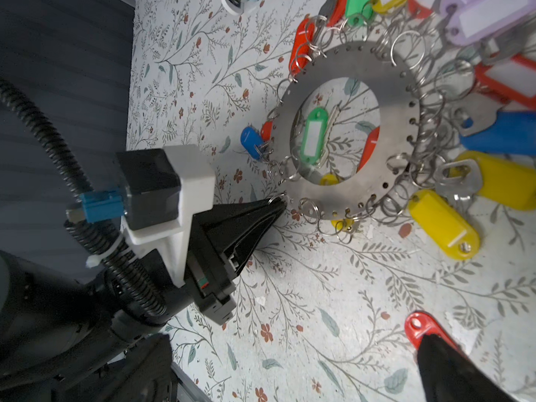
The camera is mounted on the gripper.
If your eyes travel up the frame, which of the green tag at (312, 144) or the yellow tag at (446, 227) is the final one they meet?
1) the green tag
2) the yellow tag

1) the green tag

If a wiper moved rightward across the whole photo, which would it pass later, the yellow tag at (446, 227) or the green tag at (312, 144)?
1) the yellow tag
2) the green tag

1) the yellow tag

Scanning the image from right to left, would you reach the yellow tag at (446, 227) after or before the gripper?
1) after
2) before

2) before

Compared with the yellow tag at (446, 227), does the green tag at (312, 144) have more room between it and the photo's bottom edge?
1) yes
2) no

1) yes

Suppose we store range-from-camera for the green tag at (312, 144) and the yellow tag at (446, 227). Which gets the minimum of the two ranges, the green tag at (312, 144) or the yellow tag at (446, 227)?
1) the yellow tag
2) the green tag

1) the yellow tag

